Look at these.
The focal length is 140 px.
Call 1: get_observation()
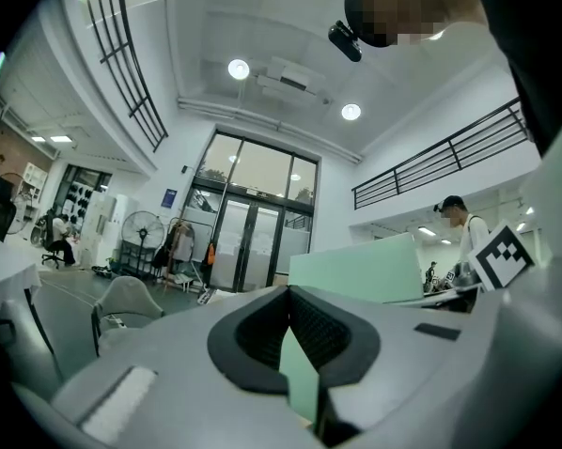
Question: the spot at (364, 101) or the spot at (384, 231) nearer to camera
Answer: The spot at (364, 101).

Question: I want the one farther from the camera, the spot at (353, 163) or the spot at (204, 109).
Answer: The spot at (353, 163).

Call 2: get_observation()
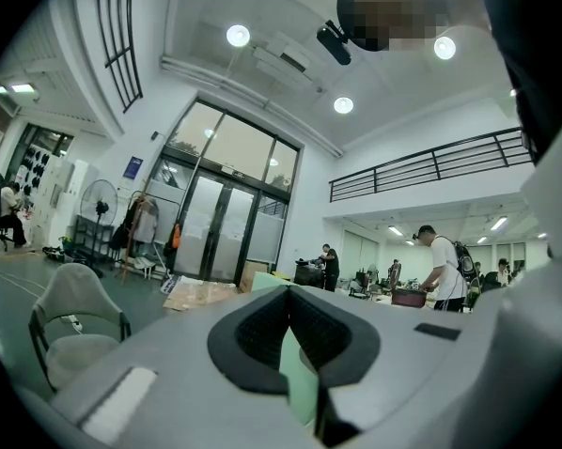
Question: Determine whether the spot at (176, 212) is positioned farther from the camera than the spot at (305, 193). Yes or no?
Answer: No.

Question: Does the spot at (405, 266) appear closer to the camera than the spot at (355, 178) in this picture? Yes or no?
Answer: No.

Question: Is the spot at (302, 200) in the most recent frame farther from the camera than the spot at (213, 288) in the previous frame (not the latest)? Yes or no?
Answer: Yes.

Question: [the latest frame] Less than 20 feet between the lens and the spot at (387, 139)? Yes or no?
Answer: Yes.

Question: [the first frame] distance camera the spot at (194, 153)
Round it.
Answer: 10 feet.

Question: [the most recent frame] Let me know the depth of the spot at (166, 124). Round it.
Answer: 7 feet.

